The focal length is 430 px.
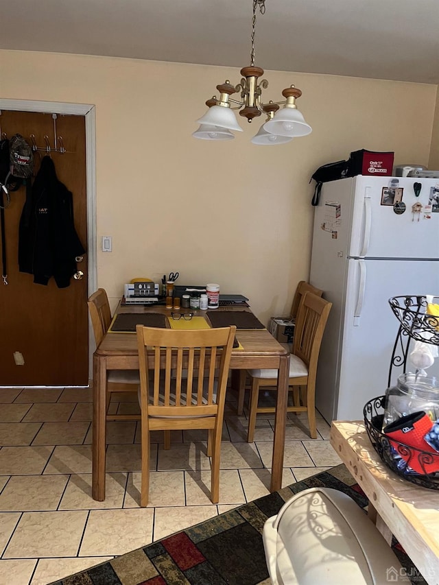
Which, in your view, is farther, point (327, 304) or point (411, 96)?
point (411, 96)

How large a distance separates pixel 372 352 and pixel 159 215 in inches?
71.7

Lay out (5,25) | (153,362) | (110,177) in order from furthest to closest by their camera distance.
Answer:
1. (110,177)
2. (5,25)
3. (153,362)

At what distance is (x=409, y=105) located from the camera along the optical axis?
3389 mm

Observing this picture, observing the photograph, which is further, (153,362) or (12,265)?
(12,265)

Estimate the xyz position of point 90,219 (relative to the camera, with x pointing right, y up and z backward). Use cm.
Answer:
(-98, 55, -326)

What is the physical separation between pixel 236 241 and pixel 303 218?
0.57m

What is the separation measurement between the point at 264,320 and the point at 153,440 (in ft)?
4.36

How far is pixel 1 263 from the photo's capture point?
3.25 meters

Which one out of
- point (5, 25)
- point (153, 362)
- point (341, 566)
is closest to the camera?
point (341, 566)

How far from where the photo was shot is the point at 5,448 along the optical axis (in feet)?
8.43

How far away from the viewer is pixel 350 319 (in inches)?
109

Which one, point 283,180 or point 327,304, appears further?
point 283,180

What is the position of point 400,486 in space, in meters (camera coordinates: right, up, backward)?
(0.40, -0.43, -0.96)

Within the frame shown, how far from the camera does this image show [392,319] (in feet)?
9.30

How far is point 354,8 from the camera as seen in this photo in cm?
220

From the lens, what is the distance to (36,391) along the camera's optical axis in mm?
3375

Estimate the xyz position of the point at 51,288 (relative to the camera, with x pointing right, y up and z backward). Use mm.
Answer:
(-1291, 32, -3309)

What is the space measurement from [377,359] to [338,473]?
80 cm

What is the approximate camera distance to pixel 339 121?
3.35 m

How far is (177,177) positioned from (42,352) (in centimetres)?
173

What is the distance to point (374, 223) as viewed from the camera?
2.70m

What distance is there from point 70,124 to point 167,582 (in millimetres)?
2916
